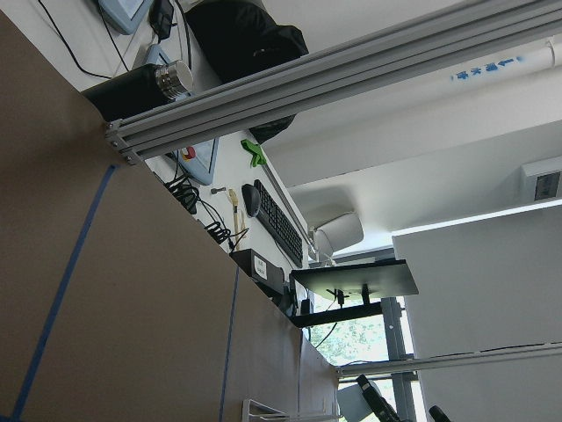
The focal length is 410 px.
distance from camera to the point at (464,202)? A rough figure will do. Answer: 267 cm or so.
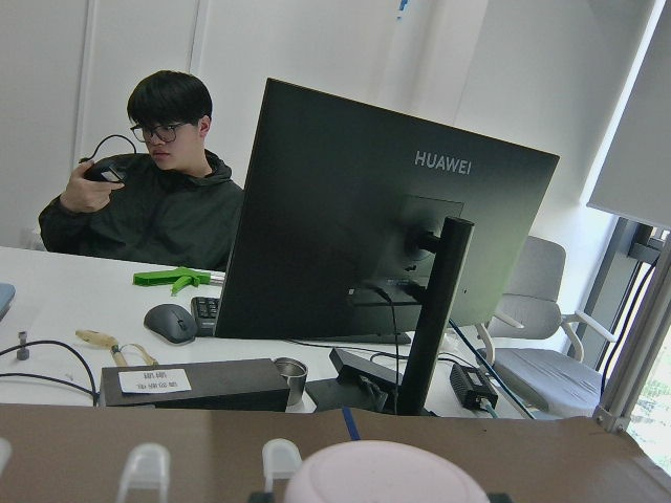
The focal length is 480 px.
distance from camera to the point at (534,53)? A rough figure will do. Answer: 181 cm or so.
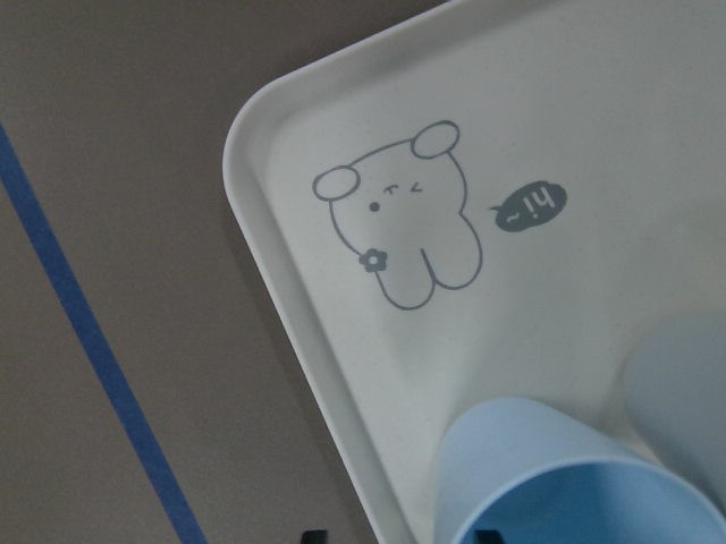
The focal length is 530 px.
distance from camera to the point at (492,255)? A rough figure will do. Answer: 20 cm or so.
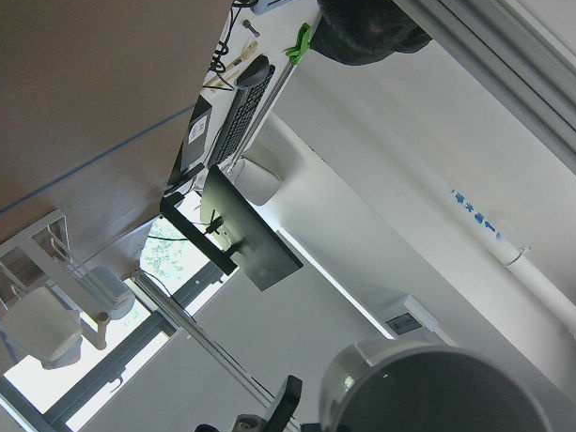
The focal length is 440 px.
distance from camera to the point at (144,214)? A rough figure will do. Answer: 101 cm or so.
